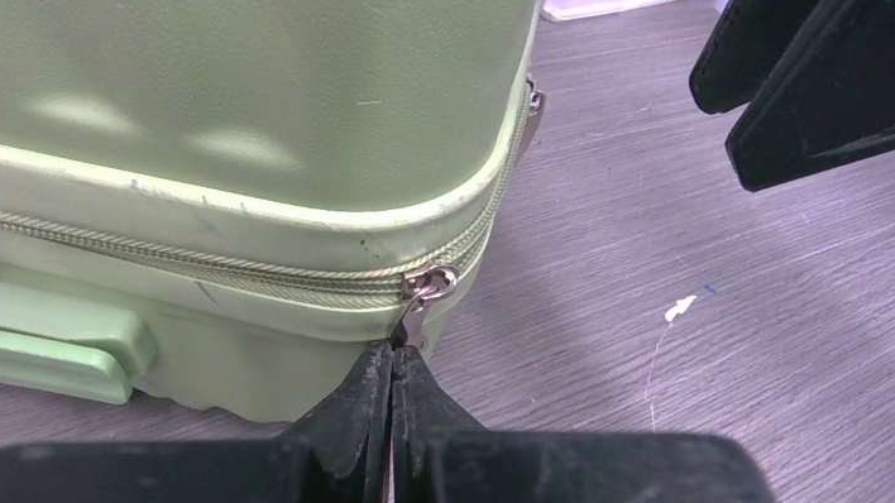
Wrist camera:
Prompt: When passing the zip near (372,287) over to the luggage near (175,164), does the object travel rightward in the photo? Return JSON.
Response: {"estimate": "no"}

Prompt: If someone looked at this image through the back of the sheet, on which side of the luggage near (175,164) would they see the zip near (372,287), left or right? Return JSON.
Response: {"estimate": "left"}

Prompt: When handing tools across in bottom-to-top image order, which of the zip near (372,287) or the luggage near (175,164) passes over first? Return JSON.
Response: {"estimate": "the zip"}

